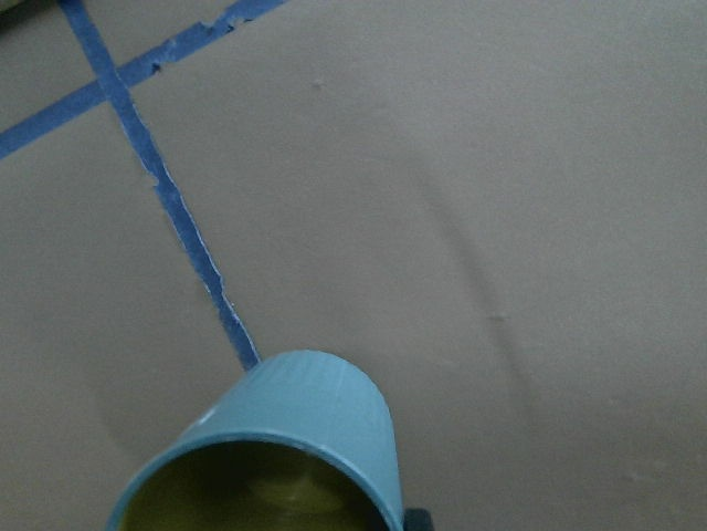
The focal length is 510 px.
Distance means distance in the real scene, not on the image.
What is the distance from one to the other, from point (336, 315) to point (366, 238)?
1.43 inches

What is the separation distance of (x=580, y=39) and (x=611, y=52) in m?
0.014

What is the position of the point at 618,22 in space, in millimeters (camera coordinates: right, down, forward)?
(107, -98, 207)

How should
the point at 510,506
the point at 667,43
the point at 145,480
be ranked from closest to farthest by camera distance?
the point at 145,480 < the point at 667,43 < the point at 510,506

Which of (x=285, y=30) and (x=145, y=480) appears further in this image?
(x=285, y=30)

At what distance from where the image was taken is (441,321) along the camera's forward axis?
0.728 feet

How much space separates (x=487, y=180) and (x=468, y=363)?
7.9cm

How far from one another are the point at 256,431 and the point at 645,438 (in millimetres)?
176

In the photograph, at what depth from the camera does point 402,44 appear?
0.213 metres

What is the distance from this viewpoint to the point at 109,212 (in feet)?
0.742

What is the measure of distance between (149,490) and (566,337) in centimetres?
17.0

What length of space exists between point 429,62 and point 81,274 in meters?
0.178

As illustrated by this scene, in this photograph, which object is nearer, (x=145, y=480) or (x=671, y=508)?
(x=145, y=480)

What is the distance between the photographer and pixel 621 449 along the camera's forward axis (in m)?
0.221

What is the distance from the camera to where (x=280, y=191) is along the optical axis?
0.221 m

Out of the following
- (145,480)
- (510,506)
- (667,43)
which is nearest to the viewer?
(145,480)

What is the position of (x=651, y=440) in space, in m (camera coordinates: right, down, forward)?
(0.128, 0.076, 0.220)

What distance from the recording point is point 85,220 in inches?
8.94

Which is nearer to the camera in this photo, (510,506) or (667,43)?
(667,43)

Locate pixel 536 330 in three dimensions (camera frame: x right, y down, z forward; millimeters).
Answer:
(78, 29, 220)

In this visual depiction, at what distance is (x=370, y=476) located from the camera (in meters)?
0.138

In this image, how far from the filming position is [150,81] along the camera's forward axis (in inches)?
8.67

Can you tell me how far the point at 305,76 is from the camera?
8.51 inches
